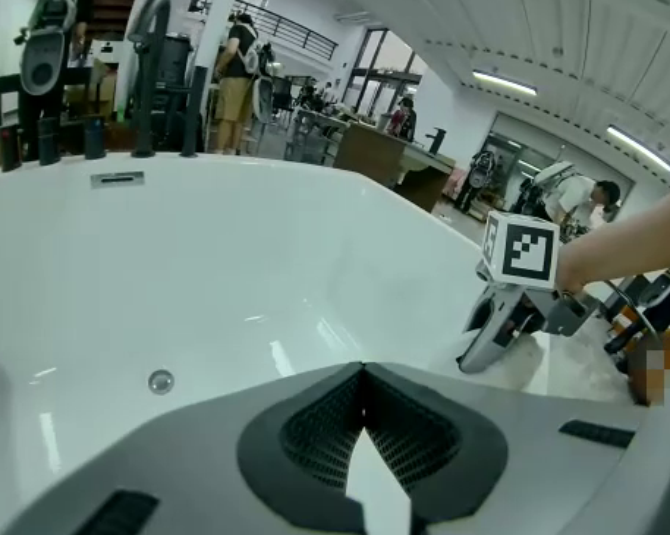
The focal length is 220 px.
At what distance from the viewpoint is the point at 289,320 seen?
73.2cm

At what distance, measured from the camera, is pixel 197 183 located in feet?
1.432

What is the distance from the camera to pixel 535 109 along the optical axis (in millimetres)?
2999

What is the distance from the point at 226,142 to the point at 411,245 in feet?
7.706

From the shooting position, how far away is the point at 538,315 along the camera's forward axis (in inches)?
7.75

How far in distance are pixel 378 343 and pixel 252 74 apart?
2437mm

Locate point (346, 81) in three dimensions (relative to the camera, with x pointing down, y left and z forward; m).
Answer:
(-5.134, -0.201, 4.969)

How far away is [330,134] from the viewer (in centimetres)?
346.2

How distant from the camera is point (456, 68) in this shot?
3.210 m

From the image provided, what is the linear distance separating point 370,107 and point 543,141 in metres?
4.313

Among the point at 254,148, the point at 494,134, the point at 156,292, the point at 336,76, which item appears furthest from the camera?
the point at 336,76

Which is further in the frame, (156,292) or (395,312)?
(395,312)

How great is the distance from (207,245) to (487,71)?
526.6cm

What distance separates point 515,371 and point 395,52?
6.999 metres

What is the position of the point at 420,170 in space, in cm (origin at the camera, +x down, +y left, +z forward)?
(-82.5, -71.2, 168.8)

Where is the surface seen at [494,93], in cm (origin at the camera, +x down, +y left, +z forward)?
(-405.3, -359.8, 345.5)

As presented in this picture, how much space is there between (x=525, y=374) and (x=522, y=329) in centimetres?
5.5

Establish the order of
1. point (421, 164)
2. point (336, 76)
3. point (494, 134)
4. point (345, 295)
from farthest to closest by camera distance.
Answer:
point (336, 76), point (494, 134), point (421, 164), point (345, 295)

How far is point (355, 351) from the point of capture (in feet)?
2.250

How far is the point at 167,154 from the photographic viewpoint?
15.22 inches

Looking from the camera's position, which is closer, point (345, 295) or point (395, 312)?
point (395, 312)

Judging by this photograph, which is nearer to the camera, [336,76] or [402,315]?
[402,315]

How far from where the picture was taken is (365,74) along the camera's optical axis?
15.278ft
